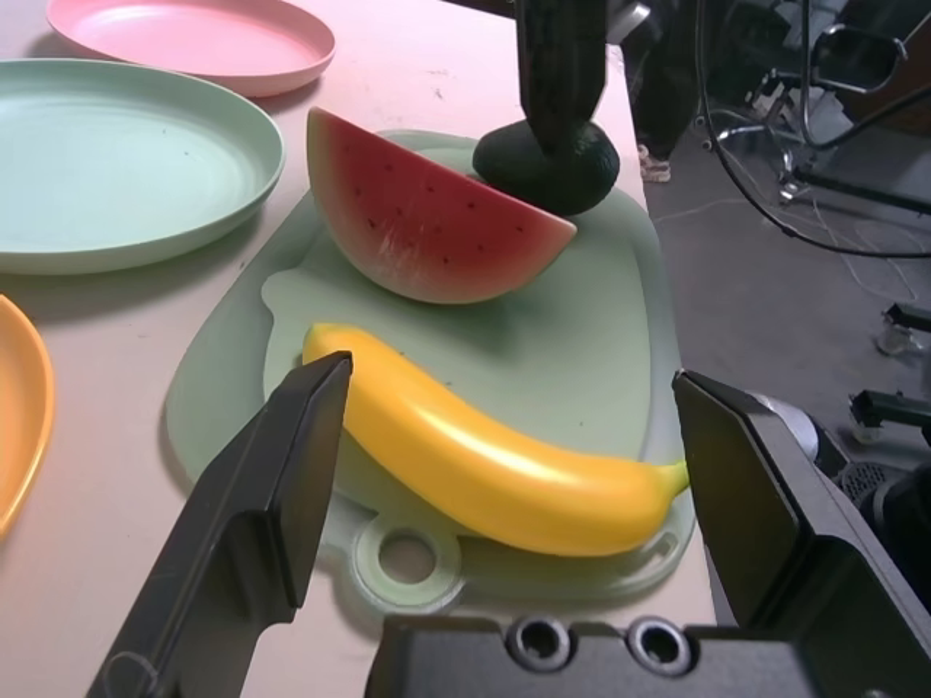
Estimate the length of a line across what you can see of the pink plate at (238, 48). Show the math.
Real size ~ 18.1 cm
Edge pixels: (77, 48), (333, 48)
Apparent size = 333 - 77 = 256 px
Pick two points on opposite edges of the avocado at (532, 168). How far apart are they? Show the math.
Real size ~ 8.9 cm
Edge pixels: (473, 167), (618, 170)
Apparent size = sqrt((618 - 473)**2 + (170 - 167)**2) = 145 px
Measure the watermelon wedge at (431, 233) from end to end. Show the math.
Real size ~ 11.6 cm
Edge pixels: (310, 179), (531, 279)
Apparent size = sqrt((531 - 310)**2 + (279 - 179)**2) = 243 px
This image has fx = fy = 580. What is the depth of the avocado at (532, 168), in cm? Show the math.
Distance = focal length * real size / apparent size = 580 * 8.9 / 145 = 35.6 cm
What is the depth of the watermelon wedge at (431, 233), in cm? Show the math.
Distance = focal length * real size / apparent size = 580 * 11.6 / 243 = 27.7 cm
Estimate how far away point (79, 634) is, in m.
0.158
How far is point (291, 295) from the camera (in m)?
0.270
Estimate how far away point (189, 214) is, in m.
0.295
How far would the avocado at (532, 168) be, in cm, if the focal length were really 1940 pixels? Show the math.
Distance = focal length * real size / apparent size = 1940 * 8.9 / 145 = 119.1 cm
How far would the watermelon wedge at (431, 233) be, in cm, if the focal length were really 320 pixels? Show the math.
Distance = focal length * real size / apparent size = 320 * 11.6 / 243 = 15.3 cm
